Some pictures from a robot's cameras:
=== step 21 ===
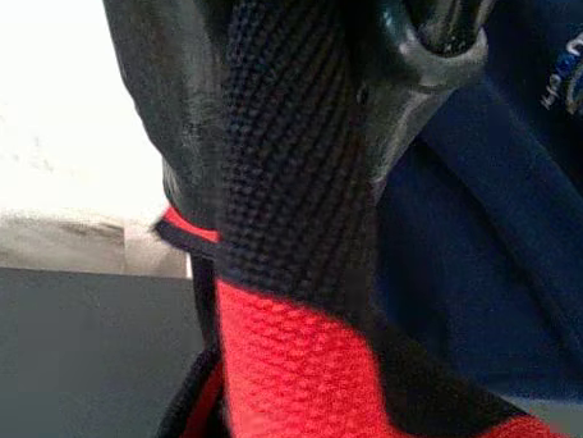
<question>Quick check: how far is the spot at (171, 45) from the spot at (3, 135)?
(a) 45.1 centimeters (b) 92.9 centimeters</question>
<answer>(b)</answer>
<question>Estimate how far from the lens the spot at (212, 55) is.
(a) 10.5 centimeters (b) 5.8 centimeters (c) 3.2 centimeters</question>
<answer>(b)</answer>
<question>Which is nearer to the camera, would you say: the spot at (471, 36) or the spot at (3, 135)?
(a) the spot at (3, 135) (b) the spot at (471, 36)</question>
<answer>(b)</answer>
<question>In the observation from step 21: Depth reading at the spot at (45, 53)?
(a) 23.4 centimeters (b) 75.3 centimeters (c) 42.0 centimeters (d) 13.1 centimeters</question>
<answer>(b)</answer>
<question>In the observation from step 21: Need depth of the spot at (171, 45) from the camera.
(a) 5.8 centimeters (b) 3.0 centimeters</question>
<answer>(a)</answer>
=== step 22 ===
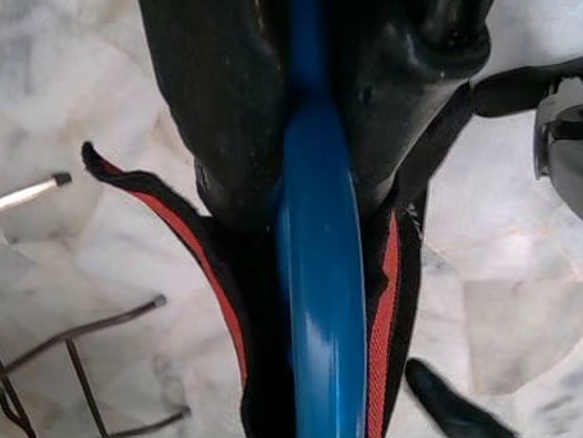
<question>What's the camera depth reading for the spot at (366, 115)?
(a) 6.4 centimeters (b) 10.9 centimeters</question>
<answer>(a)</answer>
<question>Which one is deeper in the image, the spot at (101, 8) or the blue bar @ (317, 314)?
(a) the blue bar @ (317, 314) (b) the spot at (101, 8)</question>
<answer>(b)</answer>
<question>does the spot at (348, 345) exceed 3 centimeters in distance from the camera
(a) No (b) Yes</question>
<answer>(b)</answer>
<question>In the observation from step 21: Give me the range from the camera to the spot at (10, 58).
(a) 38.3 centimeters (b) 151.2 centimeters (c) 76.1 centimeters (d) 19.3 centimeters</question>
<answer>(c)</answer>
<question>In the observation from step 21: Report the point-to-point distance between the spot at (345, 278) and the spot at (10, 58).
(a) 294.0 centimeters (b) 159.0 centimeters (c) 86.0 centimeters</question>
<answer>(c)</answer>
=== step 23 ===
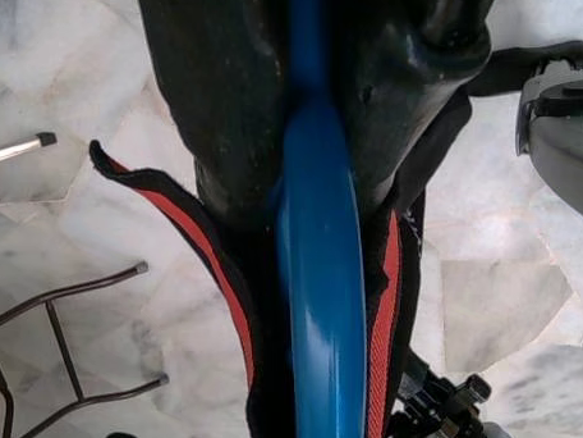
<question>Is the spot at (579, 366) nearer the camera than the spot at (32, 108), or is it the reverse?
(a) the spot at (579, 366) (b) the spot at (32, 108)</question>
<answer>(b)</answer>
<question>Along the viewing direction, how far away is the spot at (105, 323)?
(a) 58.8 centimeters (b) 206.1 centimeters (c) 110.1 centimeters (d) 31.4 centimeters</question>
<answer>(c)</answer>
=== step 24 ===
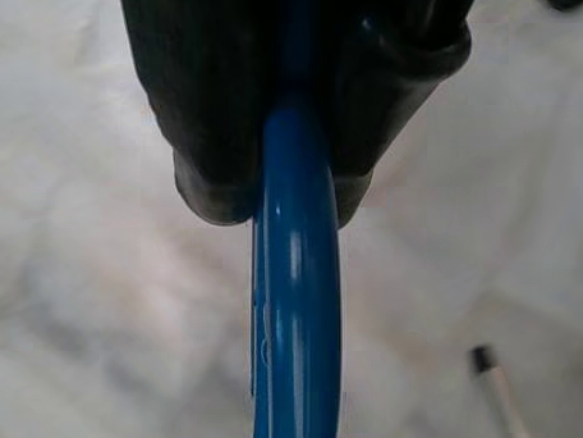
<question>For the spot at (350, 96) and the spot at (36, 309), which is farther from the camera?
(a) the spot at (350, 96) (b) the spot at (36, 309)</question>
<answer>(b)</answer>
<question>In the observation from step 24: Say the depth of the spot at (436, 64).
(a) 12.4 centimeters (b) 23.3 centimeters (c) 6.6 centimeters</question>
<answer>(c)</answer>
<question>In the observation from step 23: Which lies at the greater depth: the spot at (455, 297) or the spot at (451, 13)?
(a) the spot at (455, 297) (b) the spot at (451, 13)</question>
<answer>(a)</answer>
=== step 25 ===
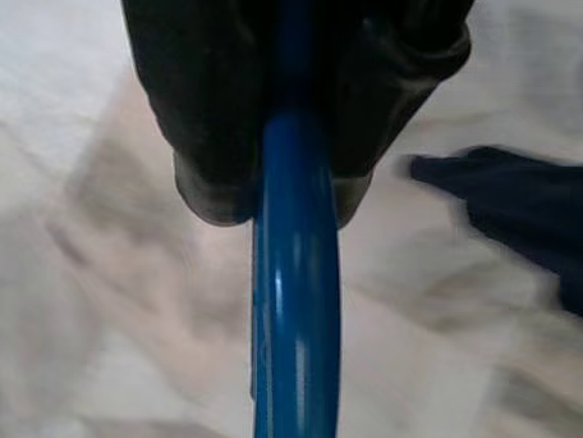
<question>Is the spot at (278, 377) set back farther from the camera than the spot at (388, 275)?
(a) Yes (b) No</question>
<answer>(b)</answer>
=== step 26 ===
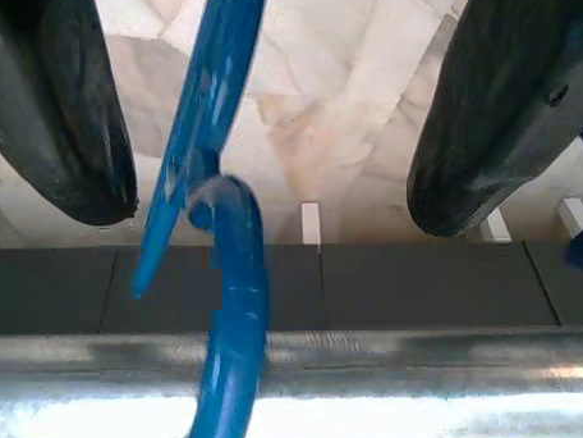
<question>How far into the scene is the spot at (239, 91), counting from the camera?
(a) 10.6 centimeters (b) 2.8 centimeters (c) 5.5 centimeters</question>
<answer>(a)</answer>
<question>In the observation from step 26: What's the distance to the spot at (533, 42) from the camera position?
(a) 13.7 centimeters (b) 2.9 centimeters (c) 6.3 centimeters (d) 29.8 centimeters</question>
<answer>(c)</answer>
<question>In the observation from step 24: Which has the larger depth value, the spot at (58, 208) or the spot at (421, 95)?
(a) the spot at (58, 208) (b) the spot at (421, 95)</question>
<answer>(a)</answer>
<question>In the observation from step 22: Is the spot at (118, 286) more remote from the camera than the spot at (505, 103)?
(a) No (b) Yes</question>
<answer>(b)</answer>
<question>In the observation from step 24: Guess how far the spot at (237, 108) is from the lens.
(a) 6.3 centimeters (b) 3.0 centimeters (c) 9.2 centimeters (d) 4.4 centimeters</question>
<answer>(a)</answer>
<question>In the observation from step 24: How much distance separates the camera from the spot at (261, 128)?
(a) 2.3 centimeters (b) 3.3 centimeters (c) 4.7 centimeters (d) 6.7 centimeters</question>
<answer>(d)</answer>
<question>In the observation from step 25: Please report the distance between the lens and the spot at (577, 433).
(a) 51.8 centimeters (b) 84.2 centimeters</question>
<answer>(b)</answer>
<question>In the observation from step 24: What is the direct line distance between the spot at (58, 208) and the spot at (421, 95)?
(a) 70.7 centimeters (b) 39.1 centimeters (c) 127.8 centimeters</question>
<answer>(a)</answer>
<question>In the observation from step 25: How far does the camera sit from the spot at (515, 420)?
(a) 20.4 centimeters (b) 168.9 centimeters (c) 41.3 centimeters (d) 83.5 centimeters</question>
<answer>(d)</answer>
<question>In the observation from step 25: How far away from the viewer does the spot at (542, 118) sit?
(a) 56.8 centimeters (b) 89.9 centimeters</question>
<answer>(b)</answer>
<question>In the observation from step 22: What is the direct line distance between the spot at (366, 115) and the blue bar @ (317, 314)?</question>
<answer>2.4 centimeters</answer>
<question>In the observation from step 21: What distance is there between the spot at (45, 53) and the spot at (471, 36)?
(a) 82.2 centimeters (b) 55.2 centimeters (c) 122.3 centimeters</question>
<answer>(a)</answer>
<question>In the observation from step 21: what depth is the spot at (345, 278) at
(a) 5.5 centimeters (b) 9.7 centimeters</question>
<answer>(a)</answer>
